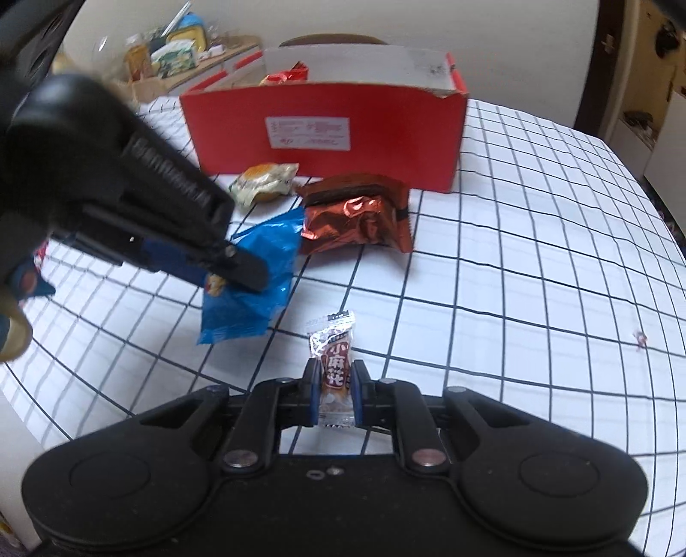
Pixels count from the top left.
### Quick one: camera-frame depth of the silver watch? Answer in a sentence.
I can't see the silver watch here.

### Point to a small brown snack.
337,364

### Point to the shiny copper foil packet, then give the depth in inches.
358,214, 8.3 inches

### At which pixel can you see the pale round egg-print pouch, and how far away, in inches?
264,182, 10.4 inches

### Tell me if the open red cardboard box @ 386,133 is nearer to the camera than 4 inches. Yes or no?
No

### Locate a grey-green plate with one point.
I'd need a view that shows the grey-green plate, and this one doesn't.

